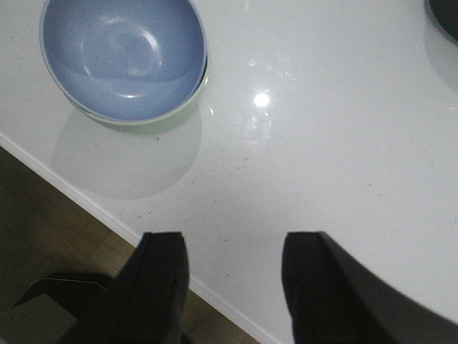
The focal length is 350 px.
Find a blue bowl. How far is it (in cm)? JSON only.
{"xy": [126, 59], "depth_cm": 35.2}
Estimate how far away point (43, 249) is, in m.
1.008
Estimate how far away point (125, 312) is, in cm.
7.8
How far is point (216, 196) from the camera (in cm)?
33.0
